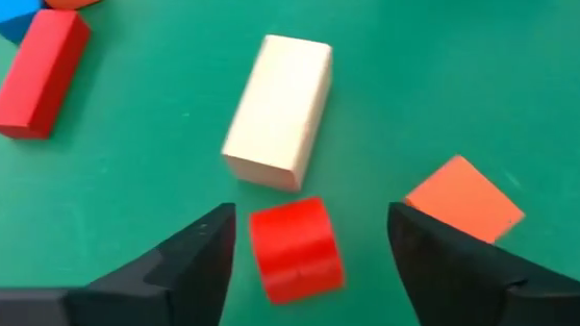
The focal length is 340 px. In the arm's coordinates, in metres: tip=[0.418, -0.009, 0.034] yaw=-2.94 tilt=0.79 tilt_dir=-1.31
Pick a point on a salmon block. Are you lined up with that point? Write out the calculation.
Salmon block: pixel (464, 196)
Where the gripper would land if it went straight down: (311, 233)
Gap right in the picture ~ 0.061 m
Gap up in the picture ~ 0.015 m
Picture right, in the arm's axes = (cos(yaw), sin(yaw)) = (cos(-2.94), sin(-2.94)) = (-0.980, -0.200)
Picture up, in the arm's axes = (-sin(yaw), cos(yaw)) = (0.200, -0.980)
Move = gap right * picture right + gap up * picture up = 0.061 * (-0.980, -0.200) + 0.015 * (0.200, -0.980) = (-0.057, -0.027) m
Target = tip + move = (0.418, -0.009) + (-0.057, -0.027) = (0.361, -0.036) m
Length of the move = sqrt((-0.057)**2 + (-0.027)**2) = 0.063 m
Lined up (within 0.02 m)? 0.063 >= 0.02, so no
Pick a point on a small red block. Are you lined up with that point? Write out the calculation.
Small red block: pixel (298, 248)
Where the gripper would land if it went straight down: (311, 233)
Gap right in the picture ~ -0.005 m
Gap up in the picture ~ -0.006 m
Picture right, in the arm's axes = (cos(yaw), sin(yaw)) = (cos(-2.94), sin(-2.94)) = (-0.980, -0.200)
Picture up, in the arm's axes = (-sin(yaw), cos(yaw)) = (0.200, -0.980)
Move = gap right * picture right + gap up * picture up = -0.005 * (-0.980, -0.200) + (-0.006) * (0.200, -0.980) = (0.004, 0.007) m
Target = tip + move = (0.418, -0.009) + (0.004, 0.007) = (0.422, -0.002) m
Length of the move = sqrt(0.004**2 + 0.007**2) = 0.008 m
Lined up (within 0.02 m)? 0.008 < 0.02, so yes
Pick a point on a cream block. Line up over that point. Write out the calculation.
Cream block: pixel (278, 110)
Where the gripper would land if it went straight down: (311, 233)
Gap right in the picture ~ -0.012 m
Gap up in the picture ~ 0.047 m
Picture right, in the arm's axes = (cos(yaw), sin(yaw)) = (cos(-2.94), sin(-2.94)) = (-0.980, -0.200)
Picture up, in the arm's axes = (-sin(yaw), cos(yaw)) = (0.200, -0.980)
Move = gap right * picture right + gap up * picture up = -0.012 * (-0.980, -0.200) + 0.047 * (0.200, -0.980) = (0.021, -0.044) m
Target = tip + move = (0.418, -0.009) + (0.021, -0.044) = (0.439, -0.053) m
Length of the move = sqrt(0.021**2 + (-0.044)**2) = 0.049 m
Lined up before the move (within 0.02 m)? 0.049 >= 0.02, so no
